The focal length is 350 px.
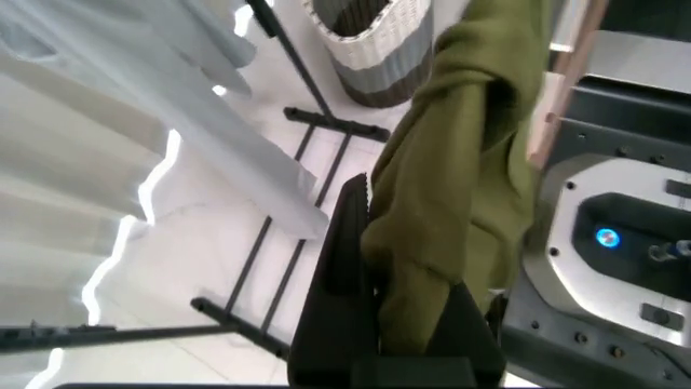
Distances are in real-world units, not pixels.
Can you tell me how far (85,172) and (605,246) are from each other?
1.33m

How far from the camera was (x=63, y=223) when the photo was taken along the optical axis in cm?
109.6

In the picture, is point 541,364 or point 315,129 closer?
point 541,364

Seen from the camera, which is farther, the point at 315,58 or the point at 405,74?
the point at 315,58

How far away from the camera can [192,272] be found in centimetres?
117.2

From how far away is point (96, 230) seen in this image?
1202 mm

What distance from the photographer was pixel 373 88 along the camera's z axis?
3.268ft

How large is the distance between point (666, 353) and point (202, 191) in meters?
1.26

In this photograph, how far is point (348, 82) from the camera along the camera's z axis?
3.434 ft

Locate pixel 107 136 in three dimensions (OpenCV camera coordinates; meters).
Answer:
(-0.777, -0.189, 1.136)

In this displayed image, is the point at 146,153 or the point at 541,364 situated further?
the point at 146,153

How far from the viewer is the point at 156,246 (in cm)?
124.1

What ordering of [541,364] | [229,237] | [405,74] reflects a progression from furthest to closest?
[229,237], [405,74], [541,364]

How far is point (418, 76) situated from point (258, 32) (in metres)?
0.76

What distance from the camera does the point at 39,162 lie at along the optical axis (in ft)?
3.23

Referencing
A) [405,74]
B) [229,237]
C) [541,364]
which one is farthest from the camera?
[229,237]

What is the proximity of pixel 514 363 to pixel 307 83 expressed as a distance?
0.85m

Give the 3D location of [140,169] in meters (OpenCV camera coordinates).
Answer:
(-0.751, -0.093, 1.283)

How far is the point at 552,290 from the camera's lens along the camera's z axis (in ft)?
0.94

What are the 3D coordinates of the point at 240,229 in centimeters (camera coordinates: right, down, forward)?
(-34.9, 11.8, 117.5)

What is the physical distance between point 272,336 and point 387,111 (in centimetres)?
78.5

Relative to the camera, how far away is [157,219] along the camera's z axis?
4.192 ft

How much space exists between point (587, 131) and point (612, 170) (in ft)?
0.15
